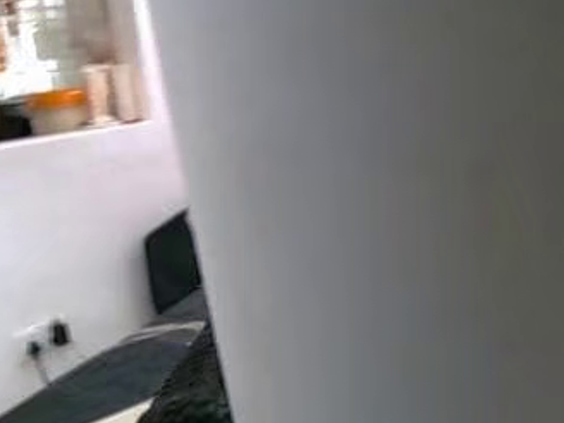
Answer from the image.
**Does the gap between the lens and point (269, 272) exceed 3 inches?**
no

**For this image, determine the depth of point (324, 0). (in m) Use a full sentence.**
From where the picture was taken, point (324, 0) is about 0.043 metres away.

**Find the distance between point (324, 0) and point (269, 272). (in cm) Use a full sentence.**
distance from point (324, 0) to point (269, 272) is roughly 2.2 centimetres

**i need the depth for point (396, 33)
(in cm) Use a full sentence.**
From the lens, point (396, 33) is about 4.2 centimetres away.

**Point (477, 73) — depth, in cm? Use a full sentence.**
Point (477, 73) lies at roughly 4.1 centimetres from the camera.

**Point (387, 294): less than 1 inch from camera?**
no

